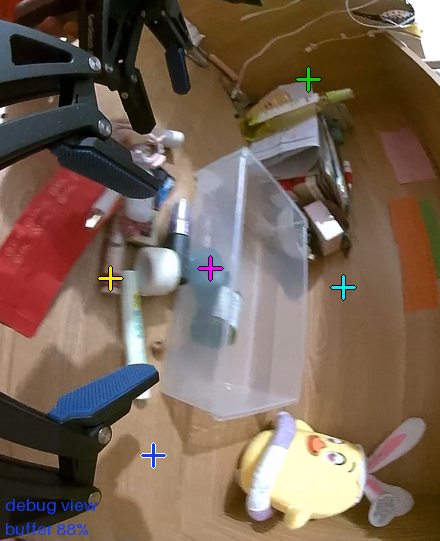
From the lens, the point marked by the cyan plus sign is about 39.0 centimetres away.
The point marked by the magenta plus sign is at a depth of 21.7 centimetres.
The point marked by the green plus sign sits 38.8 centimetres from the camera.
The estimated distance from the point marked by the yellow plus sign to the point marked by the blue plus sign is 17.3 centimetres.
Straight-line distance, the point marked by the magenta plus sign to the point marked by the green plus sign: 49.0 centimetres.
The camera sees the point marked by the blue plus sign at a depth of 18.0 centimetres.
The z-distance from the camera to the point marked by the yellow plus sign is 17.5 centimetres.
